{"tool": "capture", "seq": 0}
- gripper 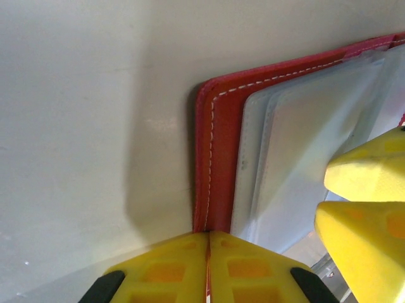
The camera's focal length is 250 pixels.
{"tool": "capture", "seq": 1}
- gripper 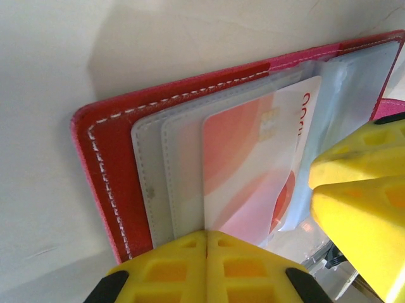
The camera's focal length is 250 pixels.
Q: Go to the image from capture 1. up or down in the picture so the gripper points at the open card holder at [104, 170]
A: up
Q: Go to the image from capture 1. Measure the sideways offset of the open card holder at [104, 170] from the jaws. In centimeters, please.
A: 2.4 centimeters to the left
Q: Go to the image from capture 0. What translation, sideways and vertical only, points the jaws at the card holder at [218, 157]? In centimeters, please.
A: 0.3 centimeters to the right, 3.9 centimeters up
